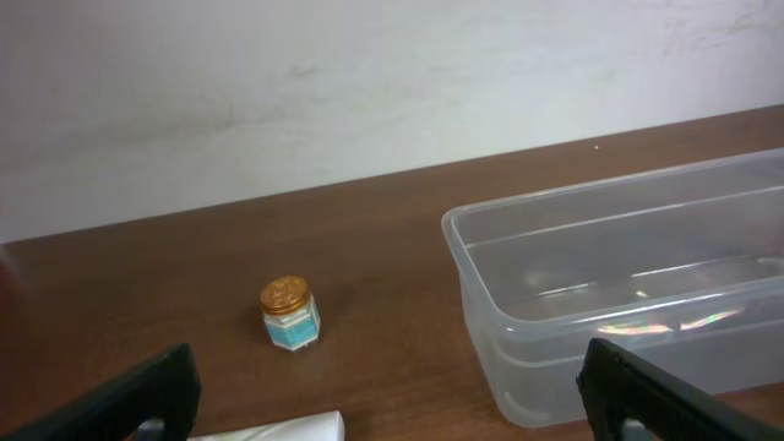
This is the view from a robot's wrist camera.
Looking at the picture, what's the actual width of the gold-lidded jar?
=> approximately 4.3 cm
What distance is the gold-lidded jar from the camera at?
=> approximately 31.4 cm
